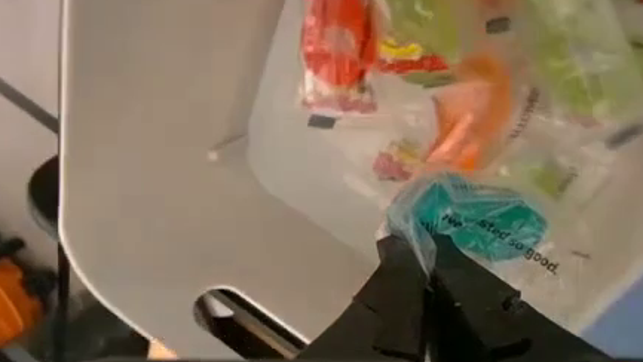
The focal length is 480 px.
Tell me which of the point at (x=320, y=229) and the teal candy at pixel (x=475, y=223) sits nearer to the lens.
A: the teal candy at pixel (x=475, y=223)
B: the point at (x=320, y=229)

A: the teal candy at pixel (x=475, y=223)

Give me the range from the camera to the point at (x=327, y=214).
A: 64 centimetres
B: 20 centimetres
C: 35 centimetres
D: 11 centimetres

B: 20 centimetres

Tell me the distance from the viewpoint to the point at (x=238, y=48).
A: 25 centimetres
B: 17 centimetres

B: 17 centimetres

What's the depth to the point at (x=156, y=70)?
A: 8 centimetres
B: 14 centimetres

B: 14 centimetres

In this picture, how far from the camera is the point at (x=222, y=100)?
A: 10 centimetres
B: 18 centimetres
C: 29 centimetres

B: 18 centimetres

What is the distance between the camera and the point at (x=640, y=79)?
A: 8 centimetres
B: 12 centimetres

B: 12 centimetres

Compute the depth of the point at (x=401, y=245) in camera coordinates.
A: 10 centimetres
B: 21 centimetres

A: 10 centimetres

